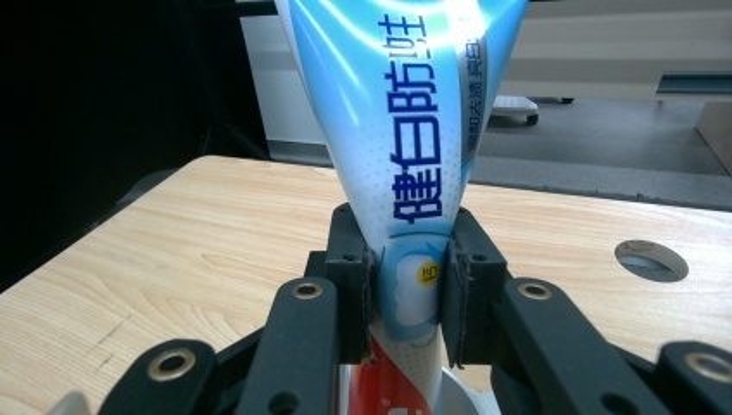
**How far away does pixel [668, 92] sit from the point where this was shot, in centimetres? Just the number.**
116.3

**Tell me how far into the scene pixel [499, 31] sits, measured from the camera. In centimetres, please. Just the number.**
7.8

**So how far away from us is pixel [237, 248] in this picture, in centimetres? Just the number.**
37.2

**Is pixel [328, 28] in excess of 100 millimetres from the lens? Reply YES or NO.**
NO

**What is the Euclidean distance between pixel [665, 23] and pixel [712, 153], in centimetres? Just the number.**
71.8

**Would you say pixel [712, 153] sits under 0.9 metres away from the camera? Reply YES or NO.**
NO

